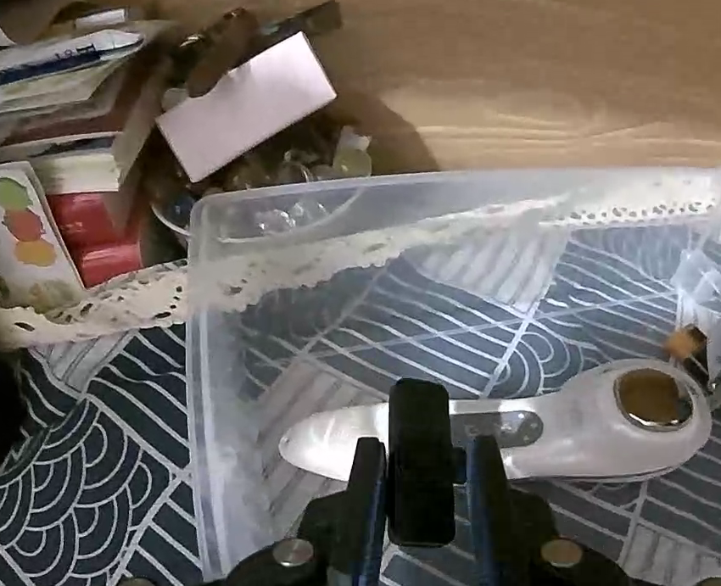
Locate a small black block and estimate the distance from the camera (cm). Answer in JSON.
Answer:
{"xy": [421, 469], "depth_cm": 11.0}

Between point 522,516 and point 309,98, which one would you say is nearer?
point 522,516

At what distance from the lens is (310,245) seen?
0.219m

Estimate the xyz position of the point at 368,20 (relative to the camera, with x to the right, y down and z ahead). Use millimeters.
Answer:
(0, -146, 253)

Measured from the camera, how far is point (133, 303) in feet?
0.678

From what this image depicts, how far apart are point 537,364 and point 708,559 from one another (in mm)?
111

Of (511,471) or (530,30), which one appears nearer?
(511,471)

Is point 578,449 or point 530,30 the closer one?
point 578,449

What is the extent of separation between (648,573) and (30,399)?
25.6cm

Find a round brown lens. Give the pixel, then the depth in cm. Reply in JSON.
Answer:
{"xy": [639, 413], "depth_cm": 15.2}

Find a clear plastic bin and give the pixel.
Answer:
(227,216)

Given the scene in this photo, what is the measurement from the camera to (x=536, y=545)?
0.246ft

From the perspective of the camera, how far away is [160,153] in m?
0.217

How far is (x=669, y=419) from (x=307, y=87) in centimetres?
18.8

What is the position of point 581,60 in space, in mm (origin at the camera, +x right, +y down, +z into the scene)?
(131, -146, 279)

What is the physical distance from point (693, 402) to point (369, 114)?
0.749 feet

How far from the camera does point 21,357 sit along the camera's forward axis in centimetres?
20.3

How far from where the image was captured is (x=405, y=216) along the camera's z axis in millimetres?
213

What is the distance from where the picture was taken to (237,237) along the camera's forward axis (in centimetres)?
18.0

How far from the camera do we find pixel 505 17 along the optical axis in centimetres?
25.8
